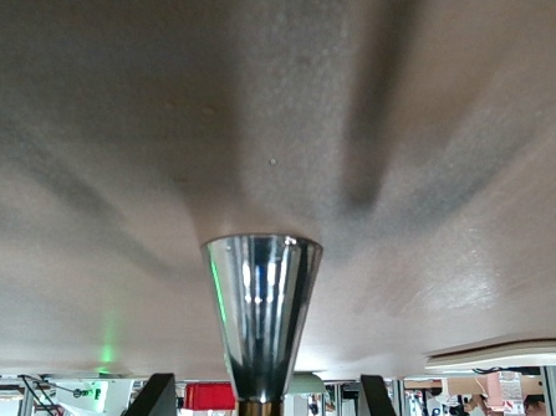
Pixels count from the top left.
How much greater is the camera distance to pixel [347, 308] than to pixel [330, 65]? 0.201 m
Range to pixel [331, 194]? 0.115 m
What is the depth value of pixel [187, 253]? 0.162 m
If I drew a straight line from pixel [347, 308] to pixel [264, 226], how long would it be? 0.150 m
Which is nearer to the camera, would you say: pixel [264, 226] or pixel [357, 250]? pixel [264, 226]
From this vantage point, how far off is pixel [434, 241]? 0.151 m
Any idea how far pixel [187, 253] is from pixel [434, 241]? 0.081 m
